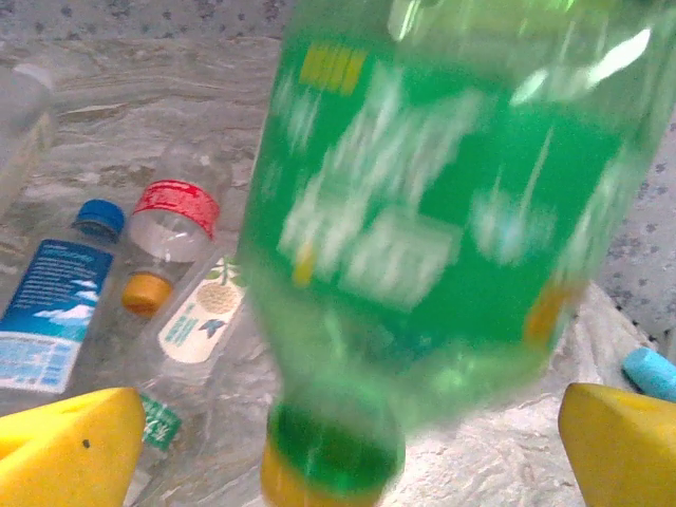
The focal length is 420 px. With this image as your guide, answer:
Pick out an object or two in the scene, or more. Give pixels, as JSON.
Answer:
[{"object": "blurred green bottle", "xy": [423, 231]}]

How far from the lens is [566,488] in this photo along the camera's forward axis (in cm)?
36.3

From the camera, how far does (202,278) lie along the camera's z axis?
0.886 ft

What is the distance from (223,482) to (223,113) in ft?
1.242

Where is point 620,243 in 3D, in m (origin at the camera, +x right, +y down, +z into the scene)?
(0.422, -0.016, 0.625)

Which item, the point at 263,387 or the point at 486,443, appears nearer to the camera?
the point at 263,387

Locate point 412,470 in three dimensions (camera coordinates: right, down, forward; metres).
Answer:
(0.053, 0.166, 0.316)

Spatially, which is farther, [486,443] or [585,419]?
[486,443]

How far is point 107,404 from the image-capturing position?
0.081 m

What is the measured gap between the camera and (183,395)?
237 mm

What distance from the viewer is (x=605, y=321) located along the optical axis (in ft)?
1.788

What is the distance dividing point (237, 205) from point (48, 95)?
7.87 inches

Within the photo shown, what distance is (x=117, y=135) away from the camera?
392mm

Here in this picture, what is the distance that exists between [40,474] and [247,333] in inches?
10.47

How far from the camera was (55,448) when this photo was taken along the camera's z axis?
67 mm

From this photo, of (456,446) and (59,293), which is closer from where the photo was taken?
(59,293)

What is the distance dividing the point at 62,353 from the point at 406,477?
0.246 m

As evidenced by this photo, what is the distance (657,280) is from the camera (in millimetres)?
609
